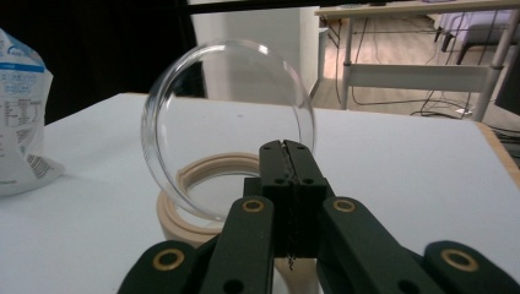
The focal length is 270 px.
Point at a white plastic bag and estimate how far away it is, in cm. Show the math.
Location: (30, 170)
Edge pixels: (31, 50), (31, 189)
Size in the image = 189 - 50 = 139 px
True size ≈ 16.4 cm
Distance from the camera = focal length × true size / size in the image = 270 × 16.4 / 139 = 31.9 cm
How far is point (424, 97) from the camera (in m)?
2.111
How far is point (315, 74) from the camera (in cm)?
232.8
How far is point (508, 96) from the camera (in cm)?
151.7
